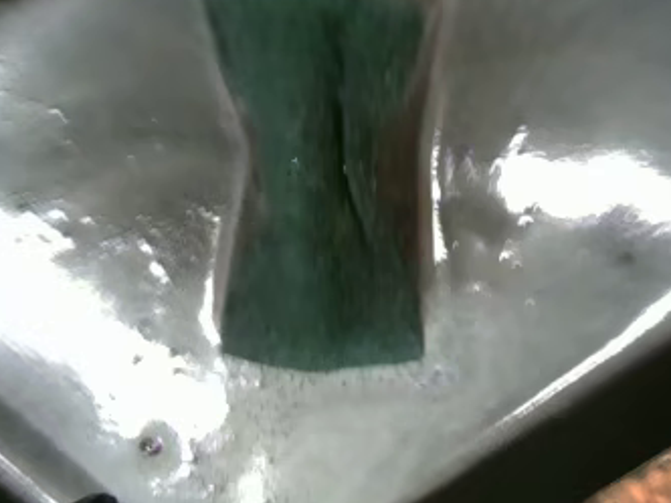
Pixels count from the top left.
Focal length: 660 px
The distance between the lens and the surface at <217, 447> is 206 mm.
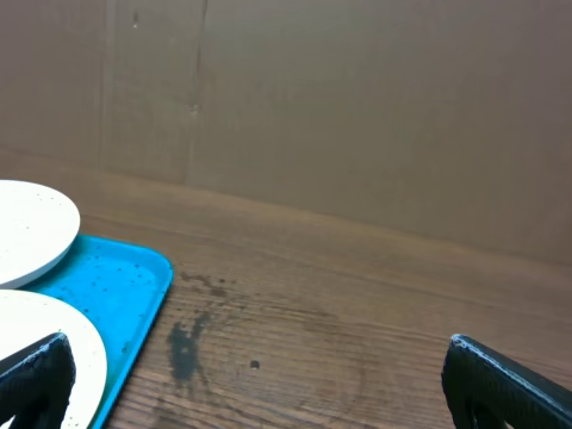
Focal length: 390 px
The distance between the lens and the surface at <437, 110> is 556 mm.
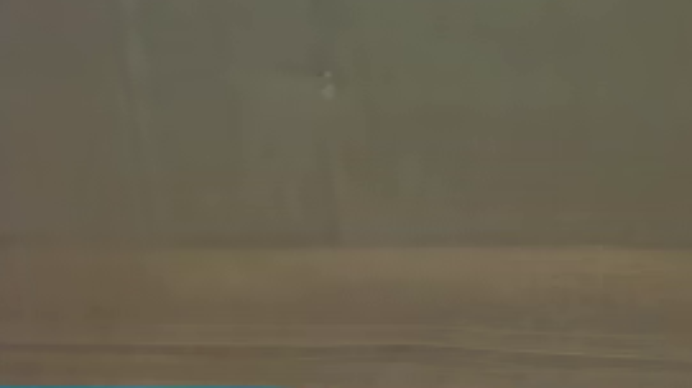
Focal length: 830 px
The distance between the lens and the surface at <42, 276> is 641 mm.
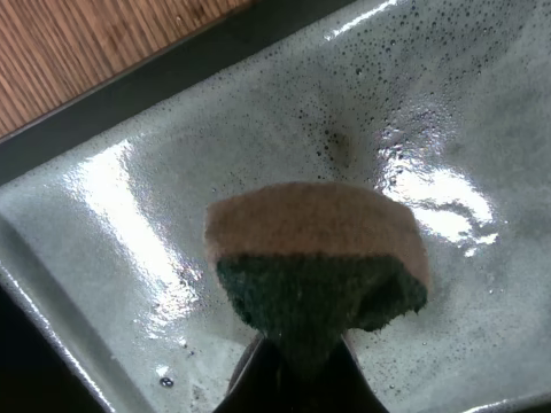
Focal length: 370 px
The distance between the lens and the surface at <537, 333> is 138 mm.
